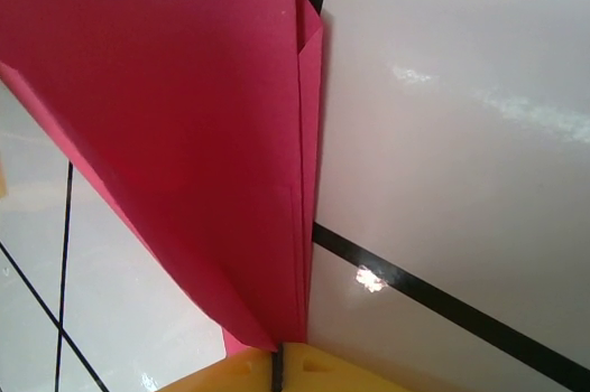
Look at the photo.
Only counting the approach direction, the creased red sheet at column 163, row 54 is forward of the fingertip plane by 2.0 cm.
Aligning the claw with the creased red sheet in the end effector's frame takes 2.2 cm to the left and 6.1 cm up.
